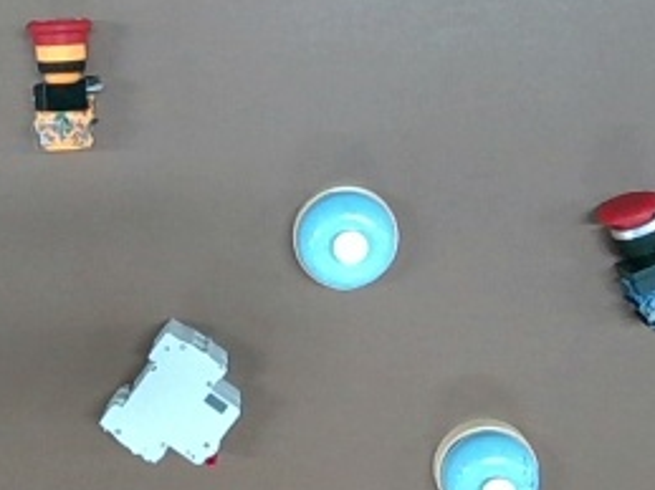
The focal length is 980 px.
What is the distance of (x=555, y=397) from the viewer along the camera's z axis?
0.646 metres

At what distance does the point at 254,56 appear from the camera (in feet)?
1.940

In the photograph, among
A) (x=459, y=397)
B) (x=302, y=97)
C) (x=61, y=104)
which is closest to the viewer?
(x=61, y=104)

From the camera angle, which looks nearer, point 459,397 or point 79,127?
point 79,127

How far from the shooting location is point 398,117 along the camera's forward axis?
0.604 m

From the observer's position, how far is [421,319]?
63.0cm

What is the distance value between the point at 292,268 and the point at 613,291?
20.1cm

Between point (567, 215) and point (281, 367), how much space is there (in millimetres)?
201

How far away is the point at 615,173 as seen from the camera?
61.9 centimetres

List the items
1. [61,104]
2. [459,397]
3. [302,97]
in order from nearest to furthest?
[61,104] < [302,97] < [459,397]

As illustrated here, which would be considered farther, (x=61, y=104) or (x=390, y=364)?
(x=390, y=364)

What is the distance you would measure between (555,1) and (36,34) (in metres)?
0.307

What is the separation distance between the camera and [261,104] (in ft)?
1.960

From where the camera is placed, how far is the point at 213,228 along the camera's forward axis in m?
0.610

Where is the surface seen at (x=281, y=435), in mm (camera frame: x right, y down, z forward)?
(-31, 123, 639)

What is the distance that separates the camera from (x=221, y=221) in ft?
1.998

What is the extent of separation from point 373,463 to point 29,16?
0.358 meters

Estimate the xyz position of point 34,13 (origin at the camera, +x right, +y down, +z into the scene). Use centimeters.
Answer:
(-17.9, -14.1, 57.7)

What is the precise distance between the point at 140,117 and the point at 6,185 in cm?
9.5

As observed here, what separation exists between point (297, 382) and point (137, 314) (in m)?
0.111

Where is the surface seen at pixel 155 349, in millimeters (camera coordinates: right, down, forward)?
(-104, 63, 586)

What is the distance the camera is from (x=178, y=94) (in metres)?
0.592

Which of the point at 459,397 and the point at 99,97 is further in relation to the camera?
the point at 459,397
